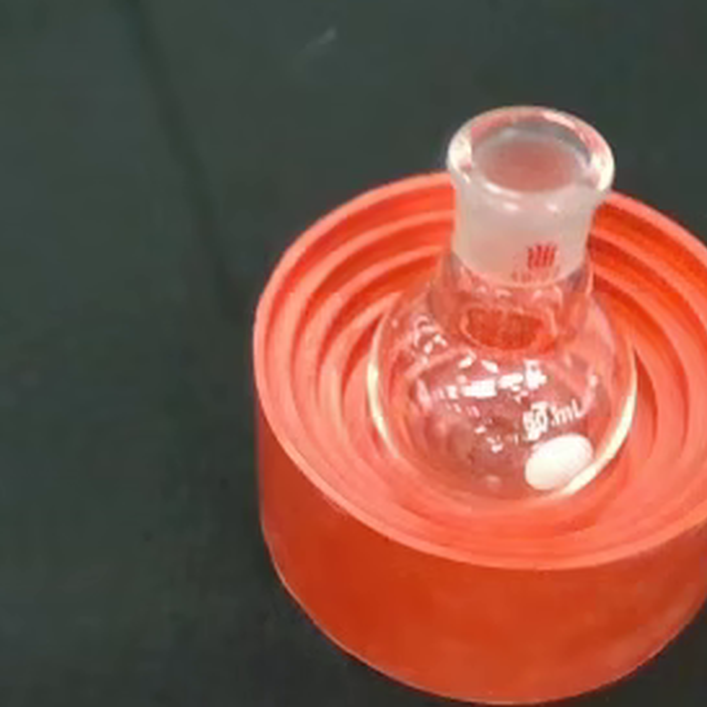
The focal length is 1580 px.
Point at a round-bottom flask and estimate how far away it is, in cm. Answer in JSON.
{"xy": [506, 353], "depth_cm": 27.8}
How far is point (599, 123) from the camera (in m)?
0.40
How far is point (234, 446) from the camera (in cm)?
34.2
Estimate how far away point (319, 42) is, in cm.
42.2
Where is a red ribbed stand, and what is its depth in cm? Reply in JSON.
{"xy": [490, 552], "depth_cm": 26.8}
